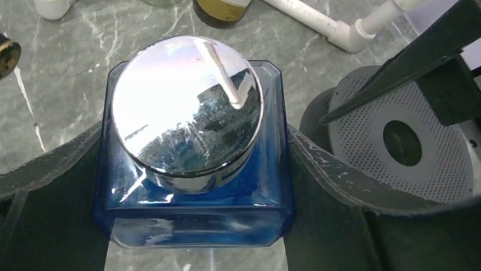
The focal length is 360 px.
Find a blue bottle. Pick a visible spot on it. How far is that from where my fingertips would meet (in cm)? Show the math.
Where the fingertips would meet: pixel (201, 124), depth ≈ 14.9 cm
Blue bottle: pixel (164, 207), depth ≈ 9.8 cm
Forward = object depth - fingertip depth = 9.8 - 14.9 = -5.1 cm
Right of the fingertips ≈ -0.8 cm
Down from the fingertips ≈ 1.7 cm
Straight-line distance = √(forward² + right² + down²) = √((-5.1)² + (-0.8)² + 1.7²) = 5.4 cm
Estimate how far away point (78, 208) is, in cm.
9.4
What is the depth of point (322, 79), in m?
0.494
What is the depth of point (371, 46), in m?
0.554
